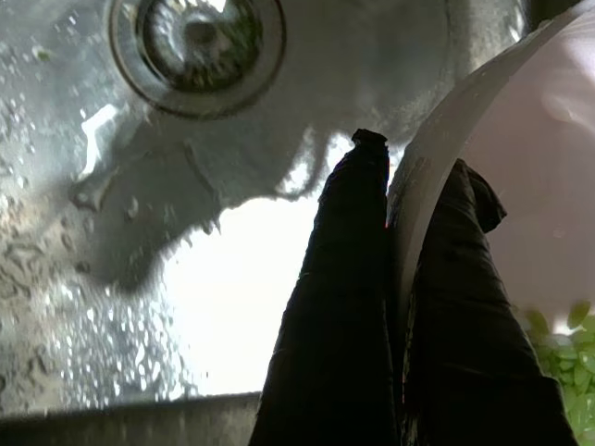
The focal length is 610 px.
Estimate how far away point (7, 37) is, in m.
0.401
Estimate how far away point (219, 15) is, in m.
0.418
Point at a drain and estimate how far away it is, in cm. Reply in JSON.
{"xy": [197, 36], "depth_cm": 41.9}
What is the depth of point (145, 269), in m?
0.448
